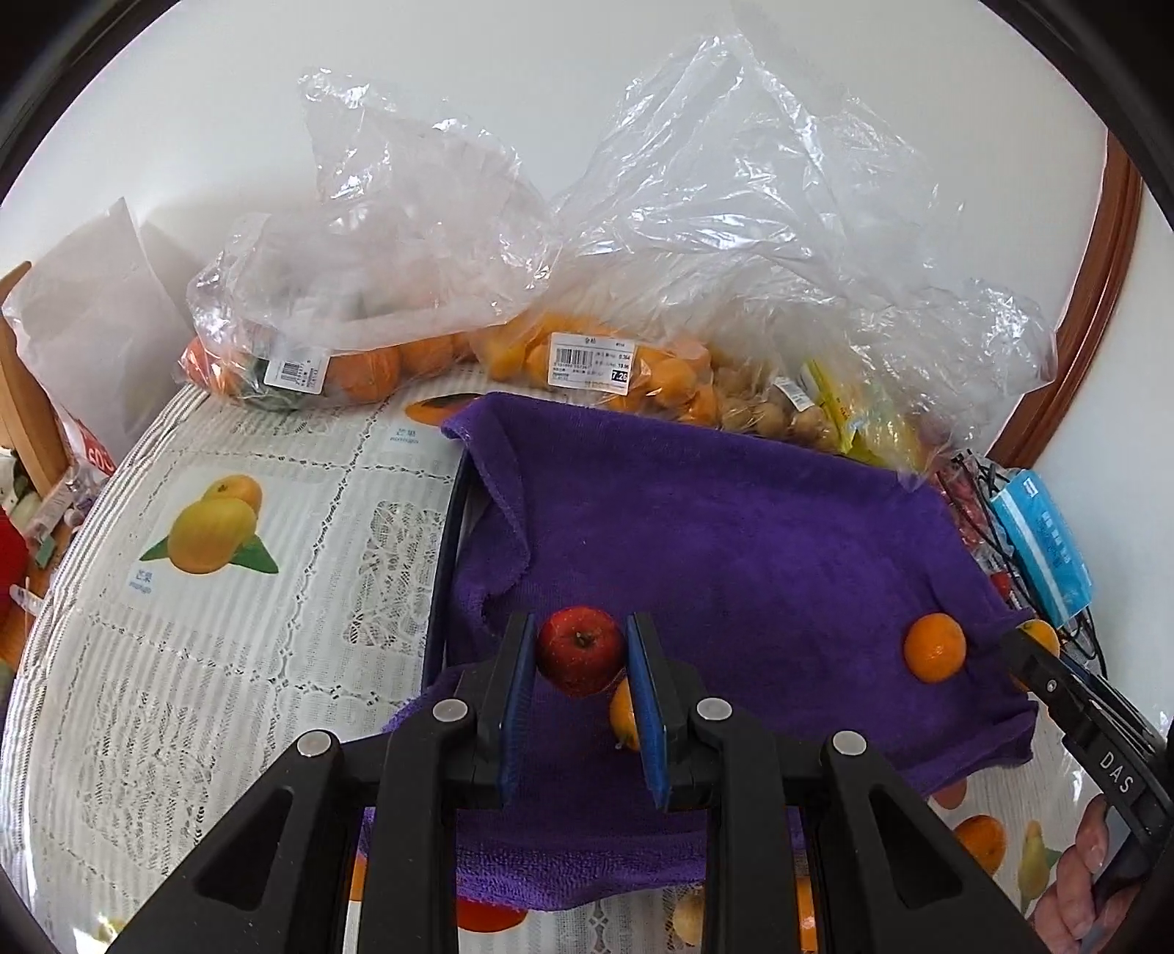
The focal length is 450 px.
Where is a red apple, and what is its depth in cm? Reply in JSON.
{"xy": [578, 650], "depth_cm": 10.6}
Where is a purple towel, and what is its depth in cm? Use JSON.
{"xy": [734, 529], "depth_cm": 24.3}
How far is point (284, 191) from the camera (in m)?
0.250
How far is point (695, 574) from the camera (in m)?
0.215
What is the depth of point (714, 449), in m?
0.251
